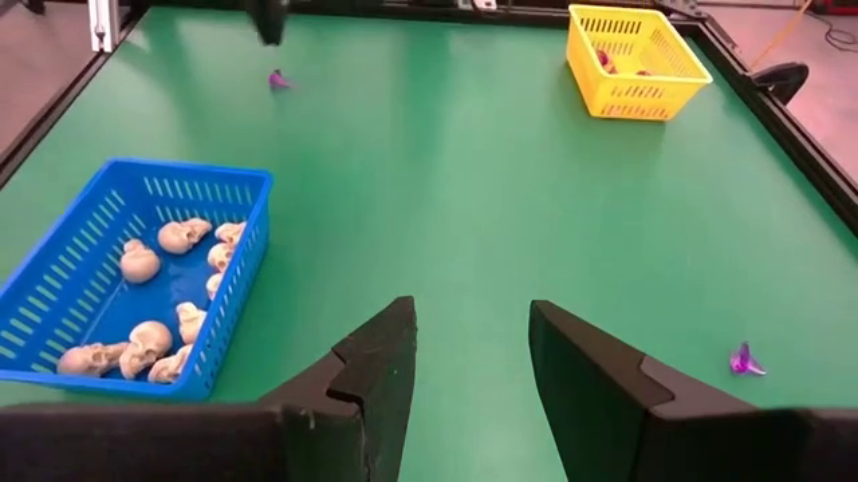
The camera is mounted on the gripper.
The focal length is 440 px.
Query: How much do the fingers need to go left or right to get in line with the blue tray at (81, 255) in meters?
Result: 0.226 left
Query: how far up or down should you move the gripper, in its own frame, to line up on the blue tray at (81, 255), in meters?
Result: 0.043 down
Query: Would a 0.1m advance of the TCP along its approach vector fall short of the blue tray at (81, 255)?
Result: yes
